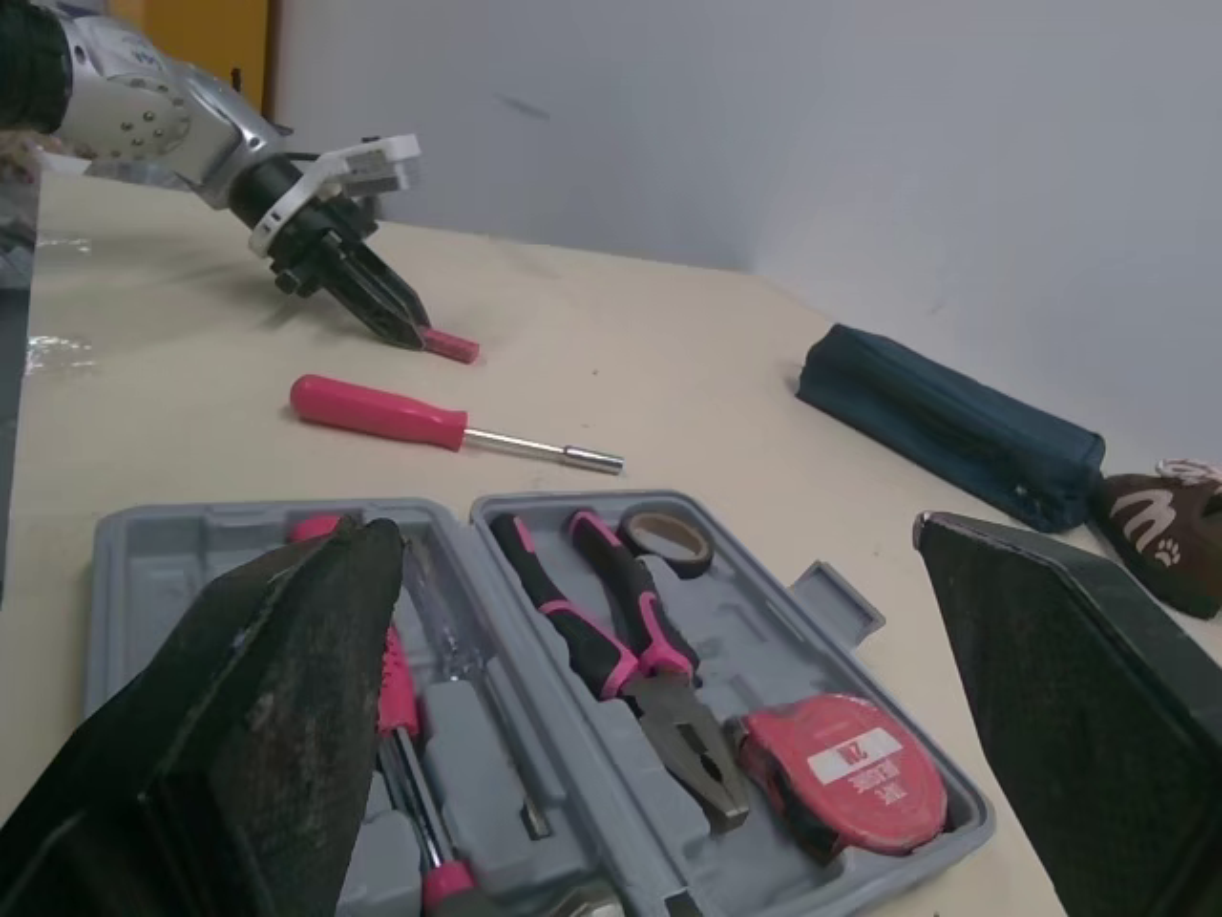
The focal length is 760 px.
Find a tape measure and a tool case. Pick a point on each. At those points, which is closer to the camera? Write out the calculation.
Tape measure: at (846, 774), depth ~ 23.6 cm
Tool case: at (774, 644), depth ~ 30.0 cm
Comparison: 23.6 < 30.0
Closer: tape measure
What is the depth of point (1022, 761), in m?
0.077
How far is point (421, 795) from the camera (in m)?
0.198
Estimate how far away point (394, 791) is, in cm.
20.0
